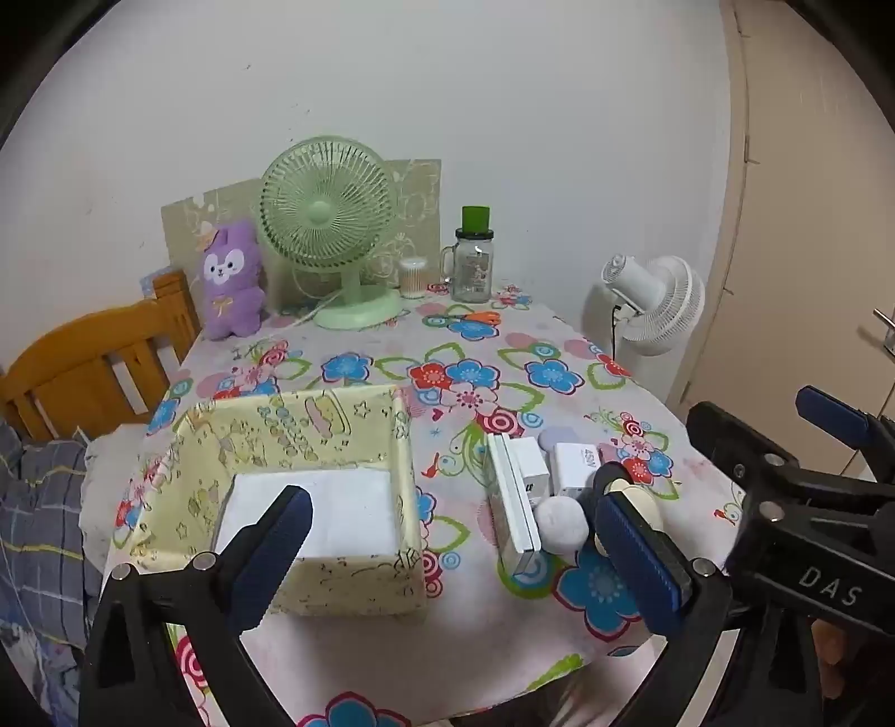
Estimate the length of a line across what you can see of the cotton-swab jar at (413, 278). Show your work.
Real size ≈ 8.5 cm
Endpoints: (413, 256), (413, 298)
Apparent size = 298 - 256 = 42 px
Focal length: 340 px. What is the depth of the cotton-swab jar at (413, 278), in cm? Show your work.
Distance = focal length · real size / apparent size = 340 · 8.5 / 42 = 68.8 cm
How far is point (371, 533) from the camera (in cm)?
26.2
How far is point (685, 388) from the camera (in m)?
1.216
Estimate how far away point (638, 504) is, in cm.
25.5
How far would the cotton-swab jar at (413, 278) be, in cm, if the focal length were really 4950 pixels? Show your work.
Distance = focal length · real size / apparent size = 4950 · 8.5 / 42 = 1001.8 cm
